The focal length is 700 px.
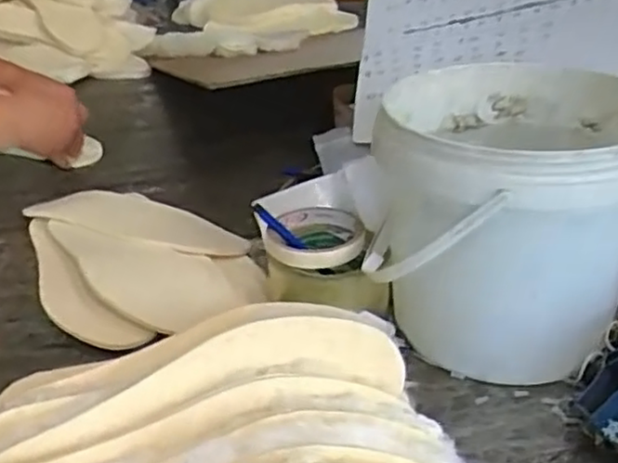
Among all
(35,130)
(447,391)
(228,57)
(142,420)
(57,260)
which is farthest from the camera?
(228,57)

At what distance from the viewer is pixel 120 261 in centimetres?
64.7

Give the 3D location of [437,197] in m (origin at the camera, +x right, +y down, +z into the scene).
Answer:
(0.087, -0.023, 0.478)

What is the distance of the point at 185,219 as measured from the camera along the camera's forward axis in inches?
29.26

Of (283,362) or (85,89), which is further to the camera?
(85,89)

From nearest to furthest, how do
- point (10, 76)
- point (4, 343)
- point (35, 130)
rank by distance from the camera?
point (4, 343), point (35, 130), point (10, 76)

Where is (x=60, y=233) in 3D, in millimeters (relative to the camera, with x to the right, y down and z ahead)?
(-259, 2, 716)

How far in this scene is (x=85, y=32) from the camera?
1279 mm

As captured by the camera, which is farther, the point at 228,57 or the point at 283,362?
the point at 228,57

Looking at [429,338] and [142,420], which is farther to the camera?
[429,338]

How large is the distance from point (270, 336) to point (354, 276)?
0.413 feet

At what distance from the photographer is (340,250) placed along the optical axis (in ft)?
1.897

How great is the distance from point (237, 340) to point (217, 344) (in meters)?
0.013

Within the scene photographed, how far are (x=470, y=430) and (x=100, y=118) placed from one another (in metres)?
0.874

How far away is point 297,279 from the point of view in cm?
57.6

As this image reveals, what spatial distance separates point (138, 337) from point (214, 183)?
34.8 centimetres

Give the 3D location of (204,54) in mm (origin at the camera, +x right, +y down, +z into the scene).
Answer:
(-178, -304, 1187)

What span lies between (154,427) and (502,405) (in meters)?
0.258

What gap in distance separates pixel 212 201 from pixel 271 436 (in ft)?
1.569

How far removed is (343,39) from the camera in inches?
57.43

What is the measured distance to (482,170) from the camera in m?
0.450

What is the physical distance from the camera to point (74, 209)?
0.743 m

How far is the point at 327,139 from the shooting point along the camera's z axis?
75.1cm
